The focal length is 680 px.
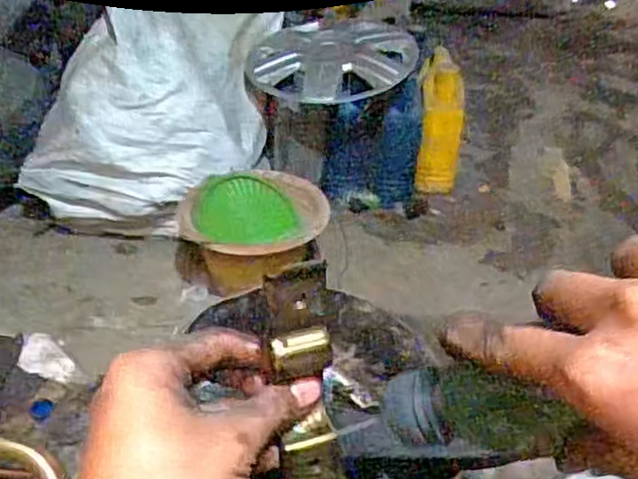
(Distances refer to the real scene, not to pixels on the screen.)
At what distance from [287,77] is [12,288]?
0.649m

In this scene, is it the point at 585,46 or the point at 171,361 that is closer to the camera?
the point at 171,361

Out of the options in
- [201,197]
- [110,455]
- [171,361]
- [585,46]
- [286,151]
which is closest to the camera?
[110,455]

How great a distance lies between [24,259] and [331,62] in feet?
2.292

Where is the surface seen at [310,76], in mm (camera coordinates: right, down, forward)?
(-16, -324, 1340)

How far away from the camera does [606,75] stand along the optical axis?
210.5 centimetres

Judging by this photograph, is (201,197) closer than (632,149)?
Yes

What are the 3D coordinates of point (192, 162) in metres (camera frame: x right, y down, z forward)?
(-0.232, -0.141, 1.240)

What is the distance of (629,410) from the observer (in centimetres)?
19.7

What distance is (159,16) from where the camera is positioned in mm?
1267

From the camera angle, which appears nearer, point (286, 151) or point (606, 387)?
point (606, 387)

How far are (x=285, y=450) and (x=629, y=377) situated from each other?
0.585 feet

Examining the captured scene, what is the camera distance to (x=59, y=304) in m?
1.183

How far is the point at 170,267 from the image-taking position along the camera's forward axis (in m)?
1.240

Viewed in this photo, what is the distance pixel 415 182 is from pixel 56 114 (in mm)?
752

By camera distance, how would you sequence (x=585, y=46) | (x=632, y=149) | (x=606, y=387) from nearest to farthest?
(x=606, y=387)
(x=632, y=149)
(x=585, y=46)

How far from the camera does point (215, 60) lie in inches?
53.63

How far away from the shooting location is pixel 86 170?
1270 mm

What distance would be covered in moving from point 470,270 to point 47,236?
0.821 metres

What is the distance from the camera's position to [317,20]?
4.982 ft

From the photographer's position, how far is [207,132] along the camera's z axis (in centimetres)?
126.6

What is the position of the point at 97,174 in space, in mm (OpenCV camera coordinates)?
(-415, -123, 1266)

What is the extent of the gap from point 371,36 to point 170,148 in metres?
0.514
